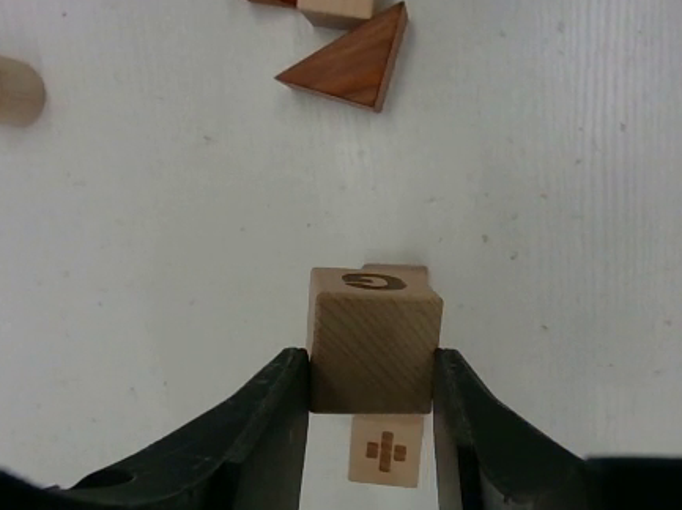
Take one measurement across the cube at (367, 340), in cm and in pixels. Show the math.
Actual span ≈ 3.0 cm
Edges: (309, 340), (438, 340)
Apparent span = 438 - 309 = 129 px
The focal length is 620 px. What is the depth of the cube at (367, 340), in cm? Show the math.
Depth = focal length · actual span / apparent span = 620 · 3.0 / 129 = 14.4 cm
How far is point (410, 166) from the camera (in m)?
0.28
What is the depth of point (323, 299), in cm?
13.7
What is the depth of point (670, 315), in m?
0.28
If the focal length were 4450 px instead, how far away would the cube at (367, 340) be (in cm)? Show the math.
Depth = focal length · actual span / apparent span = 4450 · 3.0 / 129 = 103.5 cm
